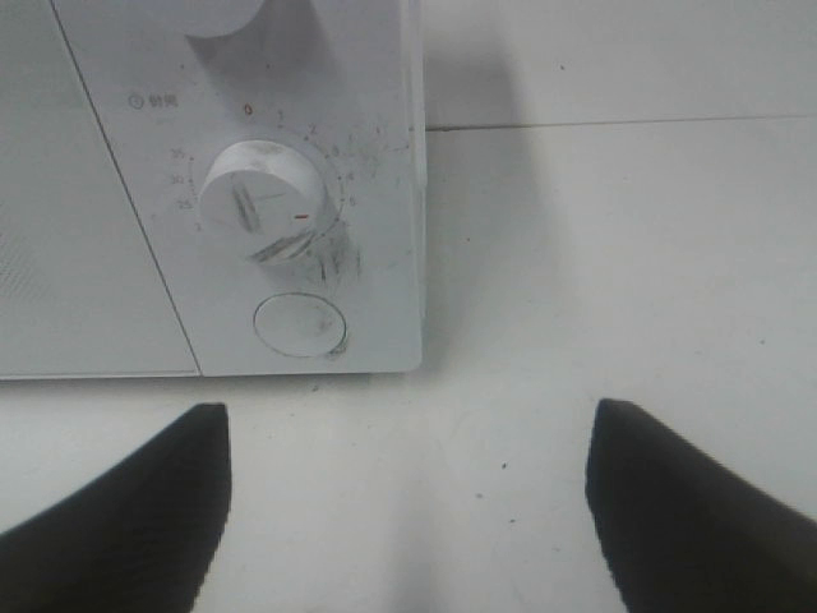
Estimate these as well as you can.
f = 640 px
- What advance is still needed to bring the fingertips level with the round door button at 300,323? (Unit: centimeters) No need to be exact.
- ~12 centimeters.
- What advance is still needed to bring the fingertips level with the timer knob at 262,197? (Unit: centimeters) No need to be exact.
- ~8 centimeters.
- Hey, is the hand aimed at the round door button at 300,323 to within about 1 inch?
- No.
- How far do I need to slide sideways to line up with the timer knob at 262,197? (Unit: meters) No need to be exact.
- 0.04 meters left.
